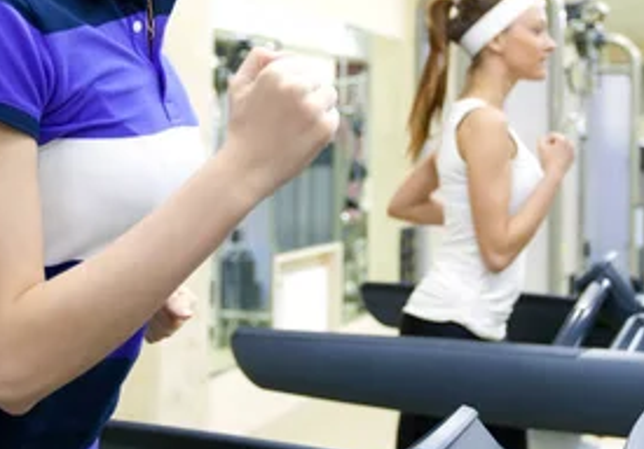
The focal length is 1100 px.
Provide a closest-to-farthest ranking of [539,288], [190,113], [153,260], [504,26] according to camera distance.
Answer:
[153,260]
[190,113]
[504,26]
[539,288]

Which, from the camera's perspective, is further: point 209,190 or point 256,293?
point 256,293

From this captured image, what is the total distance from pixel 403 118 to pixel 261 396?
2377mm

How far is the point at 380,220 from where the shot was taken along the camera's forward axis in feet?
22.6

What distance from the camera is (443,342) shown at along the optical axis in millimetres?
1587

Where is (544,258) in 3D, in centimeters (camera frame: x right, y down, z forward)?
(104, 16, 512)

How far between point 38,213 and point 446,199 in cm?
176

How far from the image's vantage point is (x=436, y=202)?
119 inches

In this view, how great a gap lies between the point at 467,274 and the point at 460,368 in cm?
94

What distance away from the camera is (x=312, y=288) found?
595 cm

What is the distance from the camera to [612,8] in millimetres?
12654

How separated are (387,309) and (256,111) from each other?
2.12 meters

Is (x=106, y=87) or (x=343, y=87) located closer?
(x=106, y=87)

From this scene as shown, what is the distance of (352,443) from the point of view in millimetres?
4731

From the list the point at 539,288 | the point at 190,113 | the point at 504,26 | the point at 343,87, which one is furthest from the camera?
the point at 343,87

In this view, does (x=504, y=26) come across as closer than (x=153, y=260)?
No

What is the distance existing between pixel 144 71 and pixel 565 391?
2.58ft

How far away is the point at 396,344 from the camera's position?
5.23 ft

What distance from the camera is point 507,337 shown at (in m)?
2.76

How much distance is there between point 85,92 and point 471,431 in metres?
0.42

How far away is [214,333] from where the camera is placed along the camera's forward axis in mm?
4935

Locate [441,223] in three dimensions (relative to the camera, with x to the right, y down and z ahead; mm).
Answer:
(316, -4, 2903)

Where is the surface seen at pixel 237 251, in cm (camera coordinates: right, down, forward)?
(-39, 12, 514)
